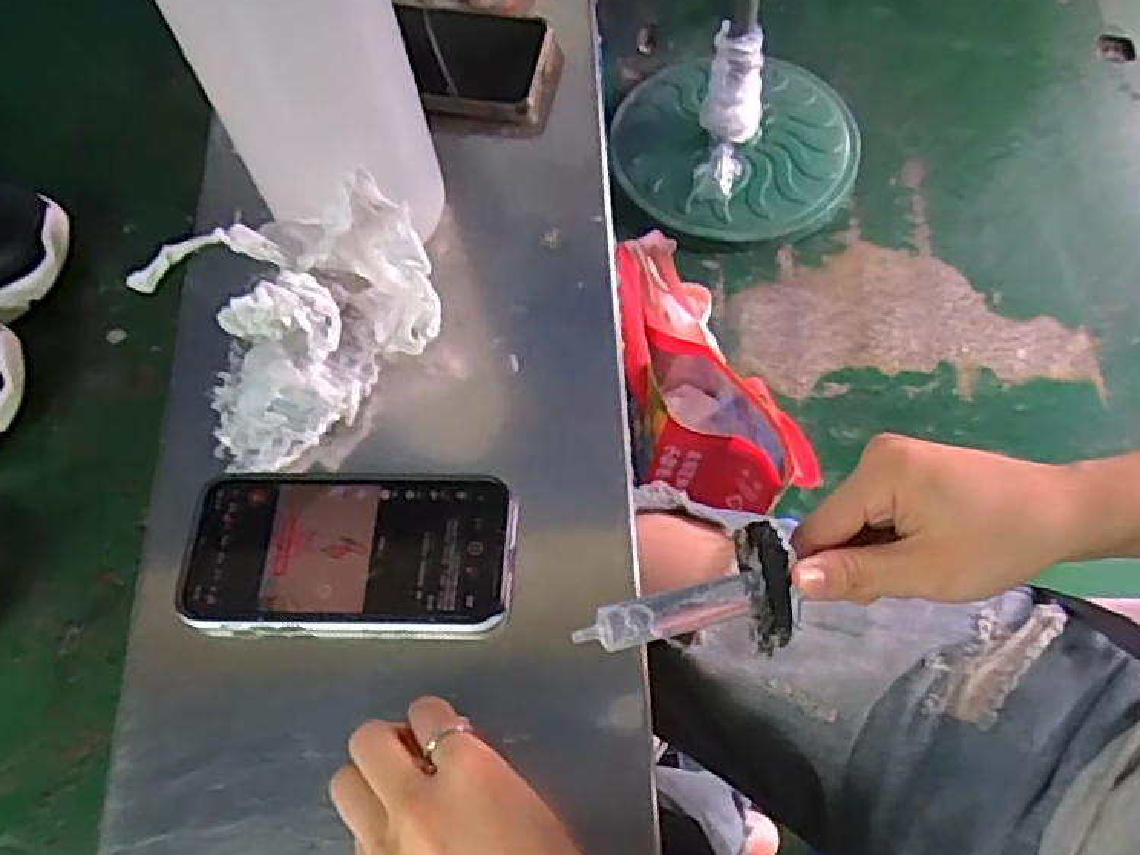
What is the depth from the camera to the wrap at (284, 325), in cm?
42.1
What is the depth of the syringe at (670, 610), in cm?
33.1
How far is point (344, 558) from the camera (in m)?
0.408
